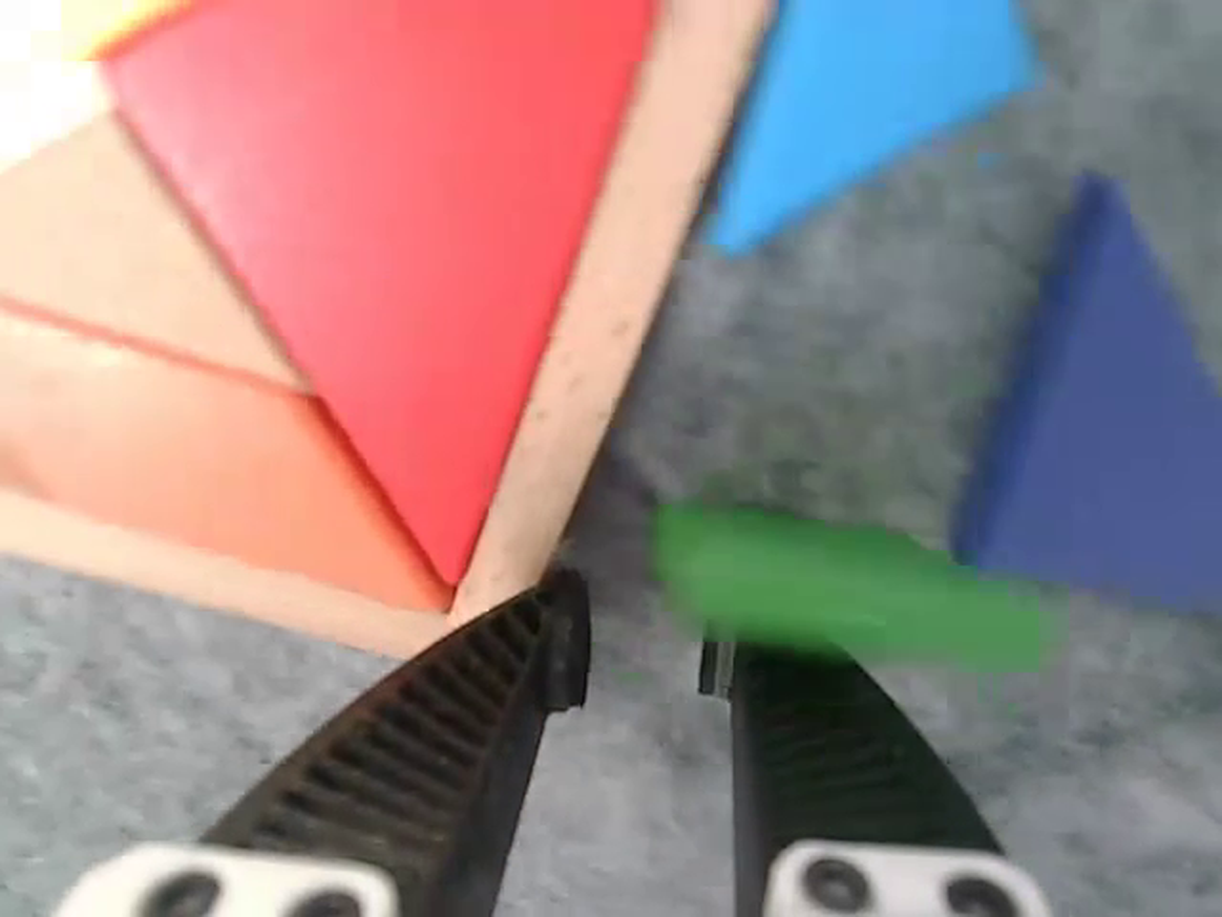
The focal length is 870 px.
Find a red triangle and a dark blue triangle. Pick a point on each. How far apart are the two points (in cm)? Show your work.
Red triangle: pixel (388, 163), depth: about 9.7 cm
Dark blue triangle: pixel (1096, 488), depth: about 11.2 cm
Gap across the image: about 9.5 cm
Depth gap = 11.2 - 9.7 = 1.5 cm
Straight-line distance = sqrt(gap across the image^2 + depth gap^2) = sqrt(9.5^2 + 1.5^2) = 9.6 cm
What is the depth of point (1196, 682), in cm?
12.5
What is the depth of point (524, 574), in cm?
12.2
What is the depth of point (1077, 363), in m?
0.105
